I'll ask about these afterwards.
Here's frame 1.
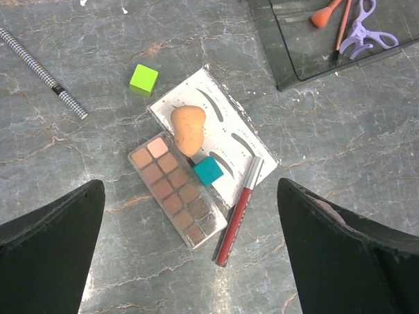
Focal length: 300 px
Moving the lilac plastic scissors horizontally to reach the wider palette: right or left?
left
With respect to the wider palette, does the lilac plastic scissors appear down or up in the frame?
up
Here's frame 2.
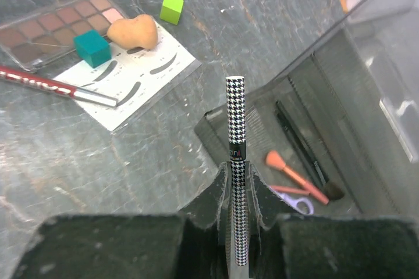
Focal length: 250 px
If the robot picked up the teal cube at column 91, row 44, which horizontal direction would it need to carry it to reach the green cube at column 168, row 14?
right
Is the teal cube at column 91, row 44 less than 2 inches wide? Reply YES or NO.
YES
